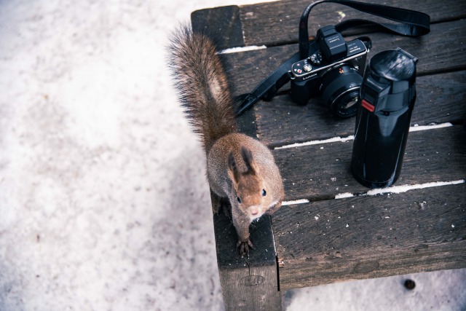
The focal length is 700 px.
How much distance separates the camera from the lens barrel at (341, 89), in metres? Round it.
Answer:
0.84 m
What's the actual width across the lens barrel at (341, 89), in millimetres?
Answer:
64 mm
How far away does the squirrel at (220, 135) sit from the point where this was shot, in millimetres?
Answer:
900 mm
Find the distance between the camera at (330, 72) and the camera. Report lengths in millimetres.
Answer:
867 mm
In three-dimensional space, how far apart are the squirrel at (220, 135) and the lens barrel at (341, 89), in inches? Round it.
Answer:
7 in
